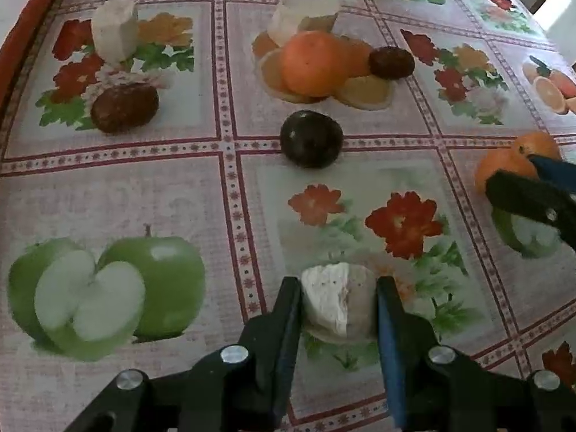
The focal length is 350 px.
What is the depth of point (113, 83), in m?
0.145
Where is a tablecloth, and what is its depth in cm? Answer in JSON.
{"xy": [239, 203], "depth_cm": 14.1}
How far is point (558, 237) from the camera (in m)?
0.199
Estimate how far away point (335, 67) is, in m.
0.167
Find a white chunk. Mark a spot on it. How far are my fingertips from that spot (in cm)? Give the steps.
Where the fingertips would meet: pixel (335, 288), depth ≈ 13.1 cm
White chunk: pixel (337, 303), depth ≈ 10.1 cm
Ahead = object depth - fingertip depth = 10.1 - 13.1 = -3.0 cm
Right of the fingertips ≈ 0.1 cm
Down from the fingertips ≈ -0.3 cm
Distance = √(ahead² + right² + down²) = √((-3.0)² + 0.1² + (-0.3)²) = 3.0 cm
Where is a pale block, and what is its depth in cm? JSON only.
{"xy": [305, 17], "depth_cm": 17.2}
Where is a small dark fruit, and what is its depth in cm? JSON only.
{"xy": [390, 63], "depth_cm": 20.1}
